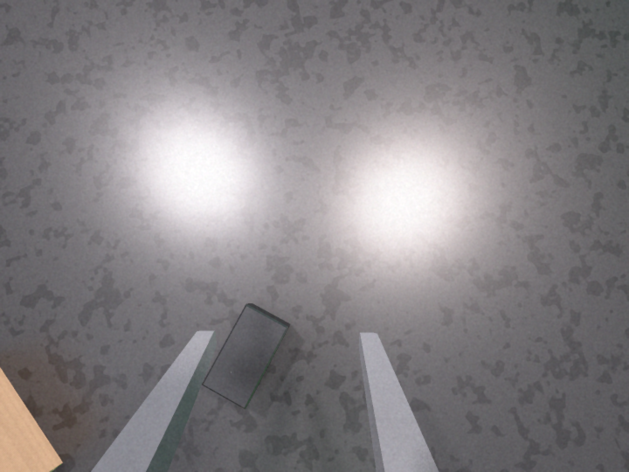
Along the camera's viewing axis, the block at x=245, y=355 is 175 mm out.
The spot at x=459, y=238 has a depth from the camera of 208 mm.
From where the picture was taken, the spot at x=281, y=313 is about 199 mm away.
